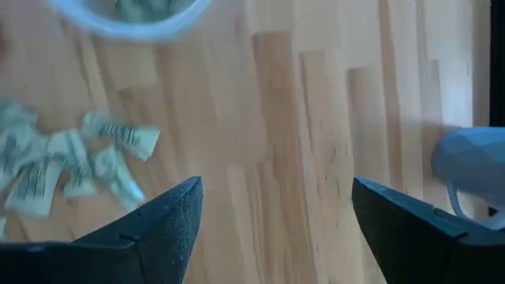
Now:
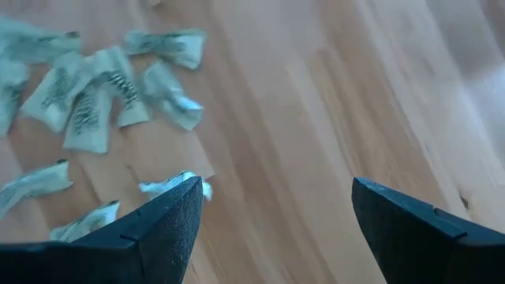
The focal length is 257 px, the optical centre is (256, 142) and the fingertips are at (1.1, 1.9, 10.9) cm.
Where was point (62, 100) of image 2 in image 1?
[9, 166]
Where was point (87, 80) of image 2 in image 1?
[38, 154]
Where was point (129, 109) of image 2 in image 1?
[77, 185]
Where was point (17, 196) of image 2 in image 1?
out of view
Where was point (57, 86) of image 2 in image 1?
[5, 150]
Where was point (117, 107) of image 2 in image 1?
[65, 179]
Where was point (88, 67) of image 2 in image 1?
[41, 144]
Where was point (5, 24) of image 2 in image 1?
out of view
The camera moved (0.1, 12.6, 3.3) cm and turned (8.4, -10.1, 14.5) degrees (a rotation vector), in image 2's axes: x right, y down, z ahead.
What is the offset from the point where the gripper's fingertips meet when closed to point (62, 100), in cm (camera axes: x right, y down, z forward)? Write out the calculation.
In image 1: (9, 166)
Lens distortion: small
With the camera's turn undone = (9, 166) rotated by (-8.4, 10.1, -14.5) degrees = (93, 249)
Disparity in y = 249 − 100 = 149 px
Pixels from centre = 249 − 142 = 107 px
Depth = (focal length × move down − pixels from centre × move ahead) / disparity = (257 × 12.6 − 107 × 3.3) / 149 = (3238.2 − 353.1) / 149 = 2885.1 / 149 = 19.4 cm
Right of the camera ≈ -14.8 cm
Down from the camera ≈ -3.2 cm
Offset = (right, down, depth) − fingertips = (-14.8, -3.2, 19.4) − (1.1, 1.9, 10.9) = (-15.9, -5.1, 8.5) cm
Between the fingers? no
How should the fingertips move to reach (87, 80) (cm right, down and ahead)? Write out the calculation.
In image 1: (38, 154)
Lens distortion: small
With the camera's turn undone = (38, 154) rotated by (-8.4, 10.1, -14.5) degrees = (114, 233)
Disparity in y = 233 − 80 = 153 px
Pixels from centre = 233 − 142 = 91 px
Depth = (focal length × move down − pixels from centre × move ahead) / disparity = (257 × 12.6 − 91 × 3.3) / 153 = (3238.2 − 300.3) / 153 = 2937.9 / 153 = 19.2 cm
Right of the camera ≈ -12.8 cm
Down from the camera ≈ -4.8 cm
Offset = (right, down, depth) − fingertips = (-12.8, -4.8, 19.2) − (1.1, 1.9, 10.9) = (-13.9, -6.7, 8.3) cm
Between the fingers? no
